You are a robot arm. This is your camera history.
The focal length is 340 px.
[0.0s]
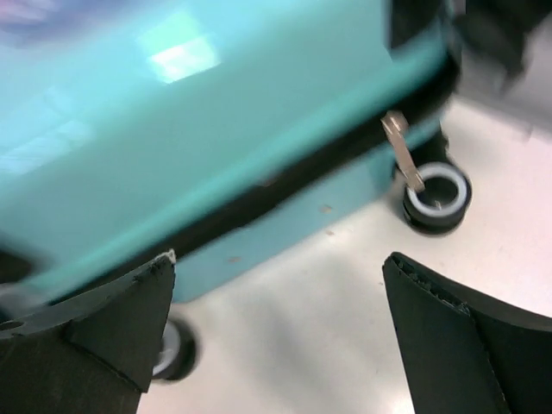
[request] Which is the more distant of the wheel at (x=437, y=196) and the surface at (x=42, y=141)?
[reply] The wheel at (x=437, y=196).
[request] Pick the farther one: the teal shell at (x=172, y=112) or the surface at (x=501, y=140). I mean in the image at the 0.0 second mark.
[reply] The surface at (x=501, y=140) is the farther one.
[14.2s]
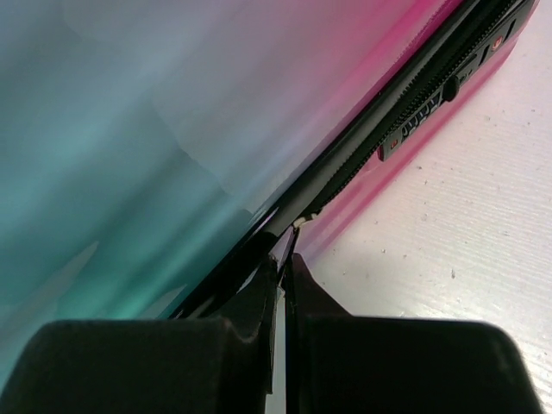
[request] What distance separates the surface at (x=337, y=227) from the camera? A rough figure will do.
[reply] Its depth is about 225 millimeters.
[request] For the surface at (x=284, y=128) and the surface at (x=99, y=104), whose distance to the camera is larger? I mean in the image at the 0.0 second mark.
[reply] The surface at (x=284, y=128) is more distant.
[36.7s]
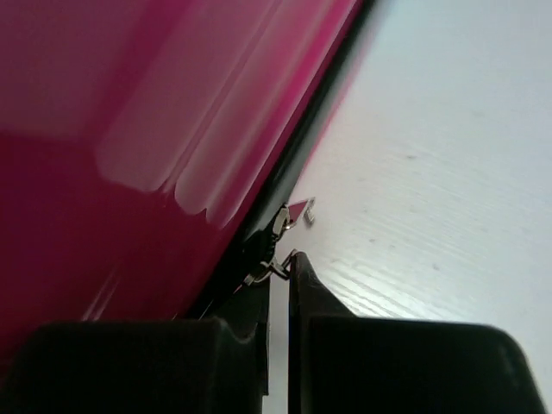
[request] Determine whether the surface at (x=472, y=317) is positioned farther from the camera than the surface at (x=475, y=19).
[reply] Nope
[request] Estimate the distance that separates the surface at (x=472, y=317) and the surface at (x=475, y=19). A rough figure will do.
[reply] About 208 millimeters, straight-line.
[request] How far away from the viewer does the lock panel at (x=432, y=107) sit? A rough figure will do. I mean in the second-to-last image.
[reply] Roughly 171 millimeters.
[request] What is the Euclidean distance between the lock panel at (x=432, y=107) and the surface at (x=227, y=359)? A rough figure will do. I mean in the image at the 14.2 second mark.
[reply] 171 millimeters
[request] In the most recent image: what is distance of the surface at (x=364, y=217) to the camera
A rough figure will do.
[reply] It's about 221 millimeters away.
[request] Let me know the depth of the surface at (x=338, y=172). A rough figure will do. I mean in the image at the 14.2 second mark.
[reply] Estimated at 152 millimeters.
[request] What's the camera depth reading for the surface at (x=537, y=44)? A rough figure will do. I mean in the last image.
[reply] I'd say 238 millimeters.
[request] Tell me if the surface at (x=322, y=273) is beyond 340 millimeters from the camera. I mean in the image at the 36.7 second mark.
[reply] Nope
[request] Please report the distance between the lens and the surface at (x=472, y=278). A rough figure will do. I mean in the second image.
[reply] 204 millimeters.
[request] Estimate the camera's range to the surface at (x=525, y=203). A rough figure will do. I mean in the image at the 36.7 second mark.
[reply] 218 millimeters.
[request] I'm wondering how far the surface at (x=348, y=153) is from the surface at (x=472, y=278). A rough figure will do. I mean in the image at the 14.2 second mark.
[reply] Looks like 121 millimeters.
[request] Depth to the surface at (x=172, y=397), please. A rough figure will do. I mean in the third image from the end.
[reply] 296 millimeters from the camera.
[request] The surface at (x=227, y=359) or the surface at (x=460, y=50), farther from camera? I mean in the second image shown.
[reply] The surface at (x=460, y=50) sits farther back.
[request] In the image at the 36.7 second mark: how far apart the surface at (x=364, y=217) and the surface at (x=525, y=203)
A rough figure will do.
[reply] That's roughly 105 millimeters.
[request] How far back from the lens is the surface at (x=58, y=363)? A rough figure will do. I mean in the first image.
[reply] Depth: 70 millimeters.
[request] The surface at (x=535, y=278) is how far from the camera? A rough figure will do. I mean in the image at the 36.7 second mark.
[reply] 210 millimeters or so.
